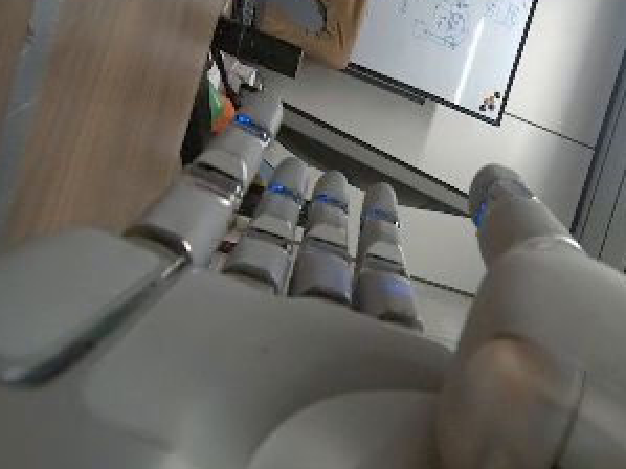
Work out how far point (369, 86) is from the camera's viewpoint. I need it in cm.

Point (369, 86) appears at a camera distance of 201.4cm.

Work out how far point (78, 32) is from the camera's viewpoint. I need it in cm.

Point (78, 32) appears at a camera distance of 24.9cm.

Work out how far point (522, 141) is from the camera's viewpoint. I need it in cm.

Point (522, 141) appears at a camera distance of 212.1cm.

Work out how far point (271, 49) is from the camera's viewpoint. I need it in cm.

Point (271, 49) appears at a camera distance of 52.8cm.

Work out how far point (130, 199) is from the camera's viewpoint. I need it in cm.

Point (130, 199) appears at a camera distance of 39.4cm.

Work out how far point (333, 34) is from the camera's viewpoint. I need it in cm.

Point (333, 34) appears at a camera distance of 167.8cm.

